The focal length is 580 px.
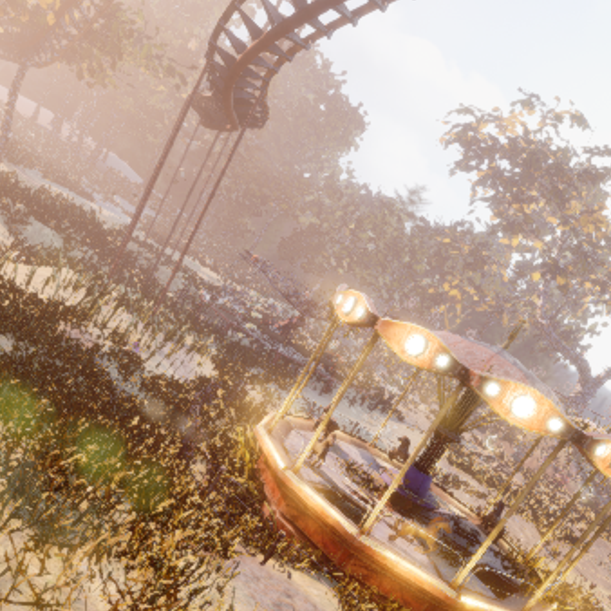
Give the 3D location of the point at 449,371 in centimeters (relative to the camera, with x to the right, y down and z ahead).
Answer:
(240, 122, 1023)

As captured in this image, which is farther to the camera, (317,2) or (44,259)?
(44,259)

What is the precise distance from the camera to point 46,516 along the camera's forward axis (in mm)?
5718

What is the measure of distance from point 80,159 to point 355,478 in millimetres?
72369

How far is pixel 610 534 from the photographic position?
1221 inches

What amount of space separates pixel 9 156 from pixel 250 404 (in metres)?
34.7

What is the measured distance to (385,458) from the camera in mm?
17379

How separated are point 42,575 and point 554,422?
8187 millimetres

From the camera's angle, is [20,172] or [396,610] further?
[20,172]

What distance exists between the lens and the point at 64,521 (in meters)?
5.84

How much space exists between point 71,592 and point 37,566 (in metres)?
0.61

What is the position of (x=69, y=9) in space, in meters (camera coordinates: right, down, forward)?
(-13.00, -15.62, 33.34)

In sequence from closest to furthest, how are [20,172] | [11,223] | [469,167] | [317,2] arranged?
[317,2] < [11,223] < [20,172] < [469,167]

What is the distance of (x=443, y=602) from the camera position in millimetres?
10176

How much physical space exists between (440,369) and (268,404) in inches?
425

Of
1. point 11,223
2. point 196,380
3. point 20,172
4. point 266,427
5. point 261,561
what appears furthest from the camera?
point 20,172

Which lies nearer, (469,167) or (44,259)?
(44,259)

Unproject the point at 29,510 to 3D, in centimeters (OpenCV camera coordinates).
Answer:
(-318, 235, 603)

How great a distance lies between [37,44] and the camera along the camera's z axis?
119 ft

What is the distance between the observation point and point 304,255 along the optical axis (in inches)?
3207

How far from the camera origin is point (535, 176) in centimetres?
5450

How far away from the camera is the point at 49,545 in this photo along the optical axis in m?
5.36

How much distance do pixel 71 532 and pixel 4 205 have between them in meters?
24.4
